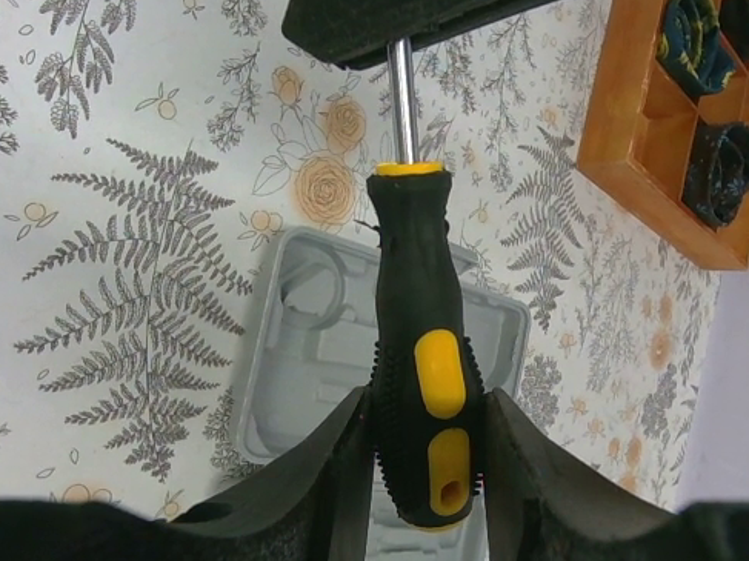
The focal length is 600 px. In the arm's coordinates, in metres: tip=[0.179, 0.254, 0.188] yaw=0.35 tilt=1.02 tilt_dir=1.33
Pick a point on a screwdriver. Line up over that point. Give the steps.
Screwdriver: at (428, 388)
Going straight down, the gripper lands at: (175, 339)
Error right in the image ≈ -0.016 m (measured in the arm's xy plane; from this camera angle, the point appears right of the landing spot)
Error up in the image ≈ 0.007 m (measured in the arm's xy plane; from this camera angle, the point appears below the landing spot)
Image right, in the arm's axes = (cos(yaw), sin(yaw)) = (cos(0.35), sin(0.35)) = (0.939, 0.343)
Image up, in the arm's axes = (-sin(yaw), cos(yaw)) = (-0.343, 0.939)
Move = error right * image right + error up * image up = -0.016 * (0.939, 0.343) + 0.007 * (-0.343, 0.939) = (-0.017, 0.001) m
New position = tip + move = (0.179, 0.254) + (-0.017, 0.001) = (0.162, 0.255) m
Length of the move = sqrt((-0.017)^2 + 0.001^2) = 0.017 m
Lined up before the move (within 0.02 m)? 0.017 < 0.02, so yes
